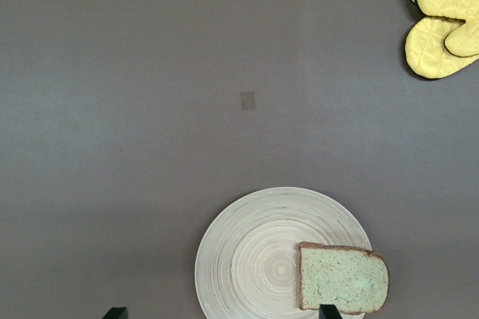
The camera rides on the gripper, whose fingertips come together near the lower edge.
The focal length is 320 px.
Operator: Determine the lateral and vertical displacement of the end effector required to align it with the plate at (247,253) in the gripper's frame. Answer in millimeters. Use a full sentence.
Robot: The in-plane displacement from the gripper axis to the plate at (247,253) amounts to 13 mm to the right and 83 mm down.
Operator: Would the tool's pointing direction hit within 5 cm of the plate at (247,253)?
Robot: No.
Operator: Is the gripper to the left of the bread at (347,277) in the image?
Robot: Yes.
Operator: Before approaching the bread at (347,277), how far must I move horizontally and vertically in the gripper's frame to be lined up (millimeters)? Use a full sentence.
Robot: The alignment correction needed for the bread at (347,277) in the tool frame is 175 mm to the right and 111 mm down.
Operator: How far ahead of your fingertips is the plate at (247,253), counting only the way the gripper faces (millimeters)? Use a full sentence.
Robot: The axial distance from the jaws to the plate at (247,253) is 394 mm.
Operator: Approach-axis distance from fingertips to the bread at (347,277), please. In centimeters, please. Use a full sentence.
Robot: Projected onto the approach axis, the distance from the fingertips to the bread at (347,277) comes to 35.1 cm.
